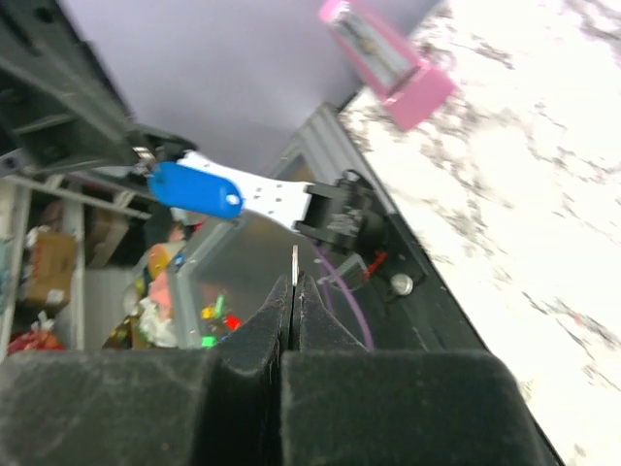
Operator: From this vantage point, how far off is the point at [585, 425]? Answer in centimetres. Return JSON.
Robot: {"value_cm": 35.5}
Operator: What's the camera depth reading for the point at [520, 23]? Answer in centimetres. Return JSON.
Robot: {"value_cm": 49.0}
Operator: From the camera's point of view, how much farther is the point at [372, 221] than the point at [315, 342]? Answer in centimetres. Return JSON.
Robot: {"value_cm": 42.6}
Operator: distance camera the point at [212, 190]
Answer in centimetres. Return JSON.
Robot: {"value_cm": 18.0}
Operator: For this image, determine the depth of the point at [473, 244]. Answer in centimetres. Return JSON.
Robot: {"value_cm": 46.6}
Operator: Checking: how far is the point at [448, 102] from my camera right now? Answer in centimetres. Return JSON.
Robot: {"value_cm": 53.6}
